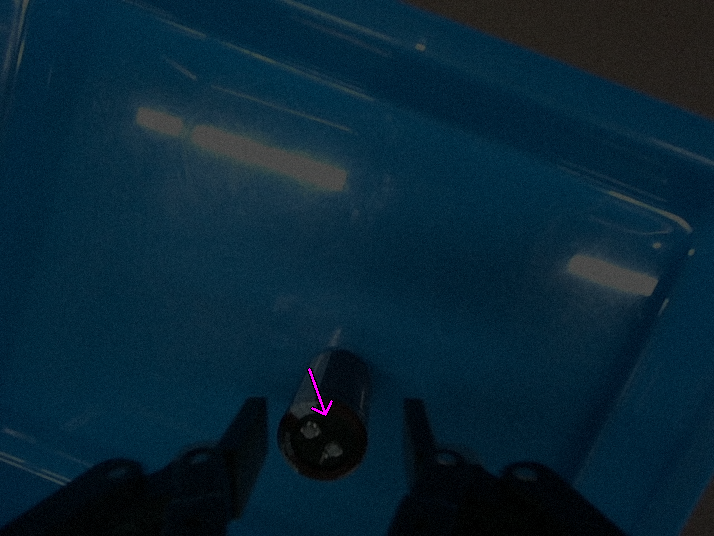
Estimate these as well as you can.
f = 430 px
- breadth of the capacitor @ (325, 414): 0.026 meters
